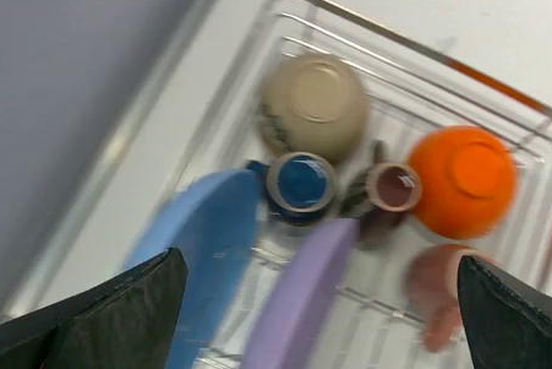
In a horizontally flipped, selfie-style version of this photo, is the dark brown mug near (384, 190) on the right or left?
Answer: left
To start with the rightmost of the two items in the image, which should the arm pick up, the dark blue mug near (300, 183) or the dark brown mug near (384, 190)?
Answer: the dark brown mug
